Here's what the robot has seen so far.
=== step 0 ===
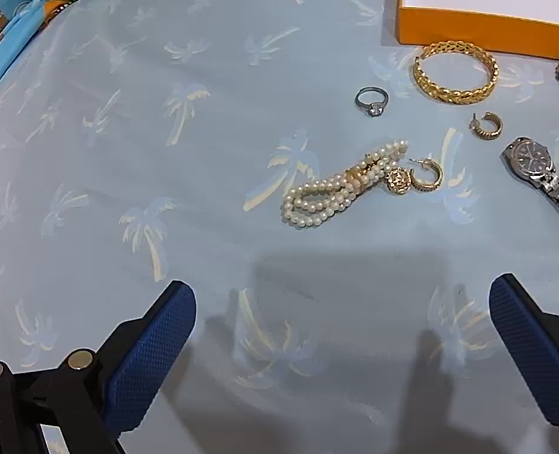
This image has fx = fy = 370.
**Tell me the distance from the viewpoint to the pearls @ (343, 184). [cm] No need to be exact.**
18

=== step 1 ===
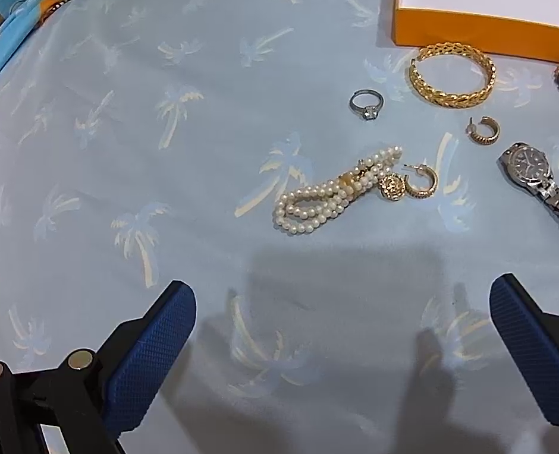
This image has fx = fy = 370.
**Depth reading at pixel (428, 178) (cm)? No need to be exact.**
18

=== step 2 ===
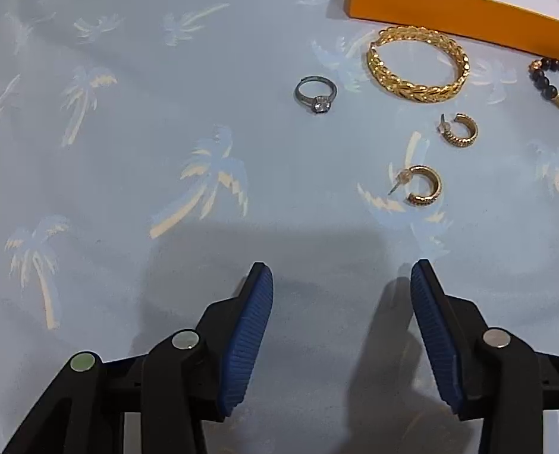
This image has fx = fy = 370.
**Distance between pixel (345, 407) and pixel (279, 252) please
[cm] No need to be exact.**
6

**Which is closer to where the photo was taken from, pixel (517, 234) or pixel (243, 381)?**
pixel (243, 381)

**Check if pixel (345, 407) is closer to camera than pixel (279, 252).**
Yes

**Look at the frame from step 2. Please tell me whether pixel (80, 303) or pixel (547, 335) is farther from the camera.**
pixel (80, 303)

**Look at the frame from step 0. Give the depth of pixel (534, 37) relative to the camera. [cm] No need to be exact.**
18

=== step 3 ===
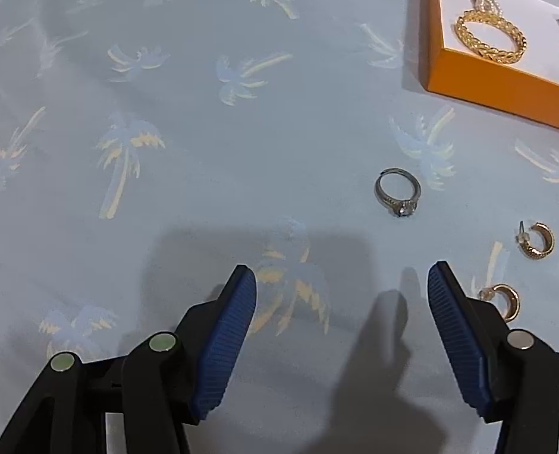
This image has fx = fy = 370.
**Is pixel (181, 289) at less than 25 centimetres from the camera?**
Yes

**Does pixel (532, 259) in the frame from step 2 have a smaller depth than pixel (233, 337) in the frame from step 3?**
No

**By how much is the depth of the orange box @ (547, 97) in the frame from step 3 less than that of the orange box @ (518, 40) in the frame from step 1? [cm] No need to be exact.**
3

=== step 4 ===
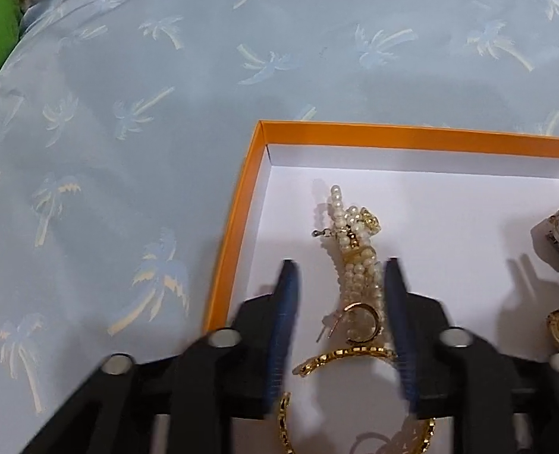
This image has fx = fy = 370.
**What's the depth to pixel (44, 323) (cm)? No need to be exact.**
16

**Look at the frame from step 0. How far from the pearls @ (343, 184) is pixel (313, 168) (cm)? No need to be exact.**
3

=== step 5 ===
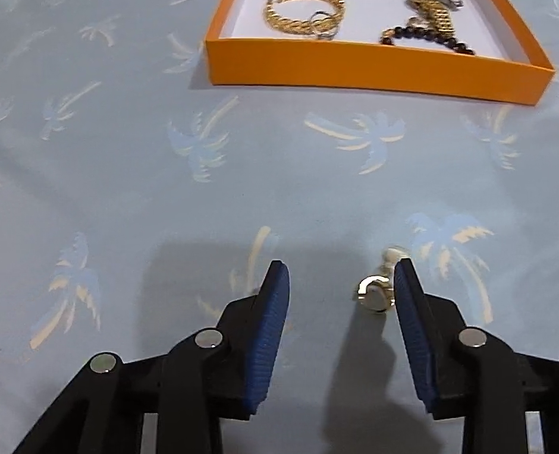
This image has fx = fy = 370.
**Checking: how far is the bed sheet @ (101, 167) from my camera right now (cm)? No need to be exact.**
18

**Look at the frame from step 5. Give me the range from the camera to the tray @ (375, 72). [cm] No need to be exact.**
18

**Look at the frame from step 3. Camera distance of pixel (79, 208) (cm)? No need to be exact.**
16

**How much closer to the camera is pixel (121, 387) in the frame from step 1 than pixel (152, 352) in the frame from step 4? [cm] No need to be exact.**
7

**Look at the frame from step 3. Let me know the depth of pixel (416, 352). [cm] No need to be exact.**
13

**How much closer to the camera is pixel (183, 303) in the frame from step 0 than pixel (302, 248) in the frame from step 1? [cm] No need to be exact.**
6

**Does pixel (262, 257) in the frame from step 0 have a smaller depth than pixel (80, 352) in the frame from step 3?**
No

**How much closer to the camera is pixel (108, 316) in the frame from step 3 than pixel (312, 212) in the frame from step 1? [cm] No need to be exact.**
4

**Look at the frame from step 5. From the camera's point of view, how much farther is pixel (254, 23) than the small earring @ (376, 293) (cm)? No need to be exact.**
9

